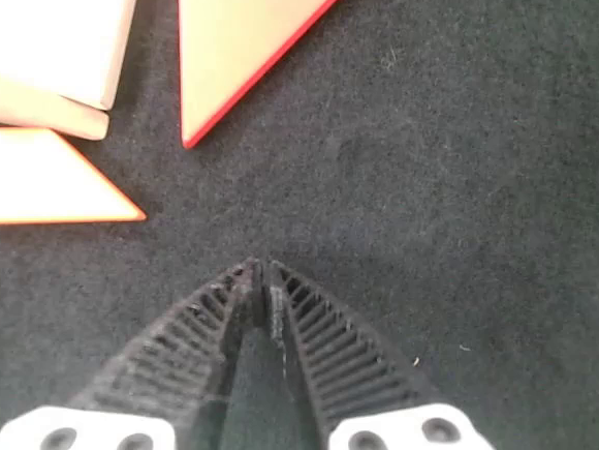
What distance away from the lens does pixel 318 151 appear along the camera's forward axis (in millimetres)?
140

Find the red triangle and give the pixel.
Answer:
[242, 32]

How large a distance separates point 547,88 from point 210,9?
103mm

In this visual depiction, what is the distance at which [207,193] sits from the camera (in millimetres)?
139

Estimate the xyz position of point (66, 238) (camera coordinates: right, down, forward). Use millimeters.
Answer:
(-69, 4, 138)

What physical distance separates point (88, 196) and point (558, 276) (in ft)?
0.45

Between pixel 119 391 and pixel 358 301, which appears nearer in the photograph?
pixel 119 391

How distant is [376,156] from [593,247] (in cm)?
6.9

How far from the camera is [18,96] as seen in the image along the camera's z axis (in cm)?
12.5

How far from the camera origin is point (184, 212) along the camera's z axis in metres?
0.14

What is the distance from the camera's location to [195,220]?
13.9cm

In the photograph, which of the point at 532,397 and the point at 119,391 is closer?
the point at 119,391

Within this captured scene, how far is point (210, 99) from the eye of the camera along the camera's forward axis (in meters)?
0.13

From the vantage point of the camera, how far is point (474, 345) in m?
0.14

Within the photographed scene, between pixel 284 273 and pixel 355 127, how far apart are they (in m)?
0.05

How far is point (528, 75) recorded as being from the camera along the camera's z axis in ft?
0.46

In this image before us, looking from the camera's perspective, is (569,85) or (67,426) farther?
(569,85)

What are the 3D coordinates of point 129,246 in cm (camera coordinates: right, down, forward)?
(-5.0, 0.6, 13.8)
